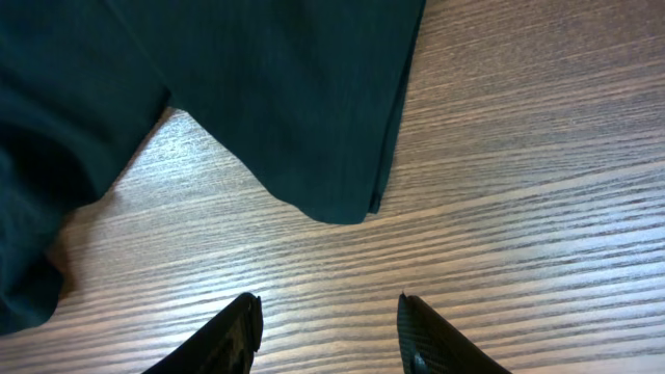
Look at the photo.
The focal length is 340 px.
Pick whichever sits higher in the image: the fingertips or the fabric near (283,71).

the fabric near (283,71)

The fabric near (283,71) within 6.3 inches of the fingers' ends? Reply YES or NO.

YES

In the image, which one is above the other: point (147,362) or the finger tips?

the finger tips

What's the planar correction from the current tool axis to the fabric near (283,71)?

0.9 inches to the left, 2.1 inches up

